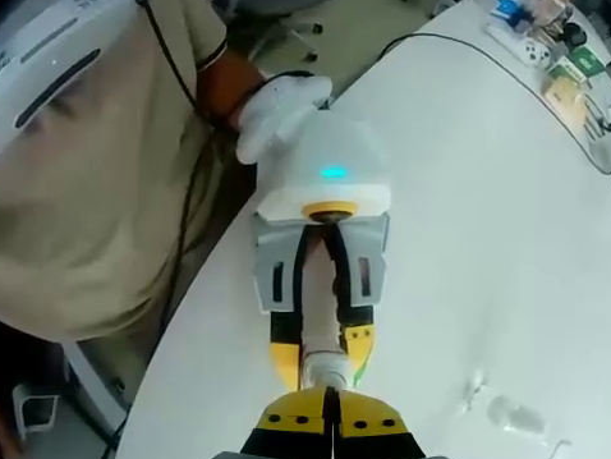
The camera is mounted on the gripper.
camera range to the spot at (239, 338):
9 inches
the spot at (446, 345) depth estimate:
9 inches
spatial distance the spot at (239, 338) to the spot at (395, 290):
6 inches
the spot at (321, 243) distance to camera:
9 inches
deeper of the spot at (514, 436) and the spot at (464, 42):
the spot at (464, 42)
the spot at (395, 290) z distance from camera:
9 inches
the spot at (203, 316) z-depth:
9 inches
